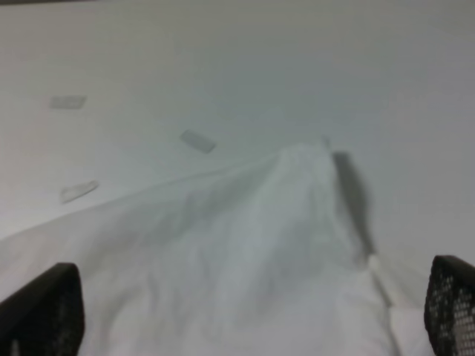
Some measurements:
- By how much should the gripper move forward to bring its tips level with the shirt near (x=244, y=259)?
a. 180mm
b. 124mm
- a
